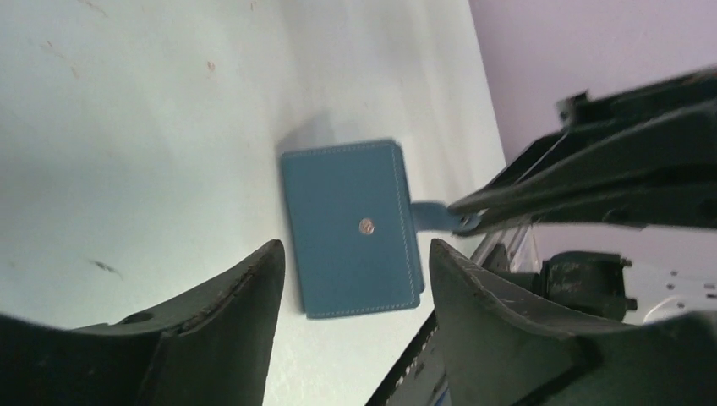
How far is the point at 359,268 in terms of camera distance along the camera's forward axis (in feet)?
0.72

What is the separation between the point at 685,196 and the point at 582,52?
548mm

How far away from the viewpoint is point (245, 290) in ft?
0.32

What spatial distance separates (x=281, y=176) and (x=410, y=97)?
20.7 centimetres

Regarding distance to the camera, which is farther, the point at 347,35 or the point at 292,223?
the point at 347,35

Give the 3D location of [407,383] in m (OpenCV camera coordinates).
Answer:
(0.040, 0.153, 0.309)

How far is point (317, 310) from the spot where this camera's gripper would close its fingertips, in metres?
0.09

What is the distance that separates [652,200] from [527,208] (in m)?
0.05

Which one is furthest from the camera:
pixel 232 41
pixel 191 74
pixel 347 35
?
pixel 347 35

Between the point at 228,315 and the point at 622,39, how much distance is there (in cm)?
69.8

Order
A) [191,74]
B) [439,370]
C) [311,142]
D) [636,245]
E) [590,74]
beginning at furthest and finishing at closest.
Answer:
[636,245] → [590,74] → [439,370] → [311,142] → [191,74]

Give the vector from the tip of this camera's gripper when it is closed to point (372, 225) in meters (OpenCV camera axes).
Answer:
(0.009, -0.005, 0.070)

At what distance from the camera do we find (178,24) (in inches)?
7.39

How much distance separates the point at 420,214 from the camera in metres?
0.23

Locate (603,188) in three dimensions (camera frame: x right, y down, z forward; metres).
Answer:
(0.115, -0.008, 0.171)

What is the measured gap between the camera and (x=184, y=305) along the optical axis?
0.08m

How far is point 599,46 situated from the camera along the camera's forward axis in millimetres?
572

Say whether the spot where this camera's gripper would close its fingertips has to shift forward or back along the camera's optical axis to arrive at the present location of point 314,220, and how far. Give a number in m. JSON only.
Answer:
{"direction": "forward", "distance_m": 0.072}

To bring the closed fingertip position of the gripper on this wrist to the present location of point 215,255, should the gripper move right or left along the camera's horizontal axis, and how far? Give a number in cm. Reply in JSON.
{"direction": "left", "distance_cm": 7.4}

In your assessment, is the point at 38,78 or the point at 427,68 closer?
the point at 38,78

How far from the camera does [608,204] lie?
0.17m

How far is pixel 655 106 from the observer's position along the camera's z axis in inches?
6.43

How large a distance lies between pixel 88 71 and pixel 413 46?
0.33 metres

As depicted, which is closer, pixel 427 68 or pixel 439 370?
pixel 439 370

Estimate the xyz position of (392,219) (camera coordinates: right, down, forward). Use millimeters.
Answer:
(20, 9, 219)

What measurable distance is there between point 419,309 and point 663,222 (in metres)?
0.22

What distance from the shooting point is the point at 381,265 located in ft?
0.71
